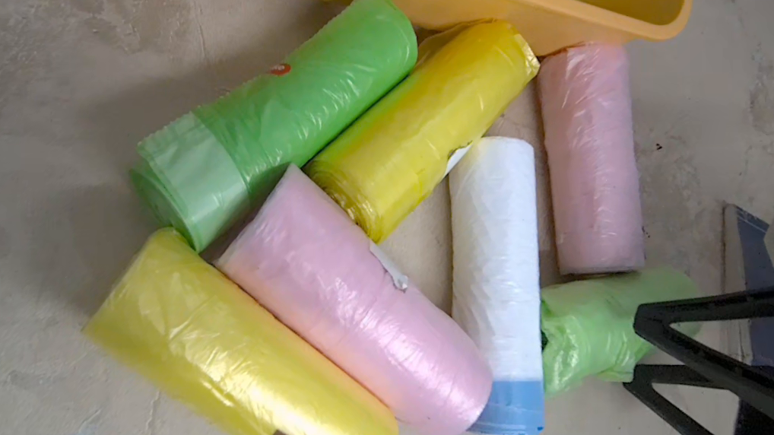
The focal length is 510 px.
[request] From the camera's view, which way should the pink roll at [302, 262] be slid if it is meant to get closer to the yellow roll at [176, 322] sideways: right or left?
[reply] left
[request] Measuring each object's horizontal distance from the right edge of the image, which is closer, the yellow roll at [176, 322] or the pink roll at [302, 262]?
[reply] the pink roll
